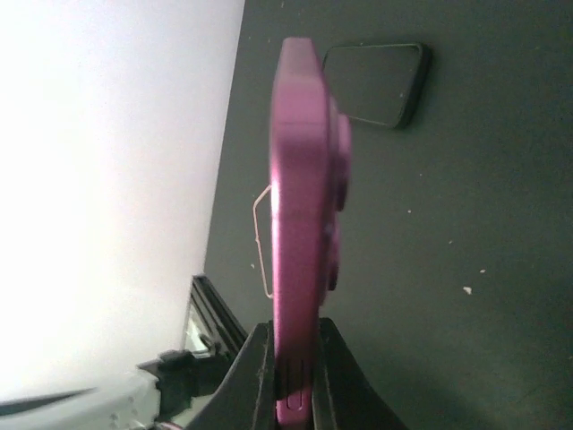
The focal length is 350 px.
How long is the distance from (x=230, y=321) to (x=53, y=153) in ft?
1.526

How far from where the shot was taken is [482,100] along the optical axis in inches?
9.80

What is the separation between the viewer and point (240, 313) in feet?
1.942

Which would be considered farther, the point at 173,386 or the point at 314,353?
the point at 173,386

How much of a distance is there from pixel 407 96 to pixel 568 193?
0.143 m

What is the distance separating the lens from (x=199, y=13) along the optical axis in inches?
28.25

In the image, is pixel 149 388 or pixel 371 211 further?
pixel 149 388

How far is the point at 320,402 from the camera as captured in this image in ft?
0.209

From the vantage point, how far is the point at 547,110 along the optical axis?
21.2cm

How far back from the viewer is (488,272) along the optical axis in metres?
0.236

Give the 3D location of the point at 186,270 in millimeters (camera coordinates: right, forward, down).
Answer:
(-233, 847, 130)

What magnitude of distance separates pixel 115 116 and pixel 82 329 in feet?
1.544

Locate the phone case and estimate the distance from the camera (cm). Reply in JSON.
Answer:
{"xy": [295, 206], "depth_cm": 5.7}

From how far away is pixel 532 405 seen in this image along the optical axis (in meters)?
0.207

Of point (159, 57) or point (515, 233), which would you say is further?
point (159, 57)

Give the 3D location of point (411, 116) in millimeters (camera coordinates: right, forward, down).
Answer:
(111, 303, -87)

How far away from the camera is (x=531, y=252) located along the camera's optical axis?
21.4cm

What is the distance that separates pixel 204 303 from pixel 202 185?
0.866 ft
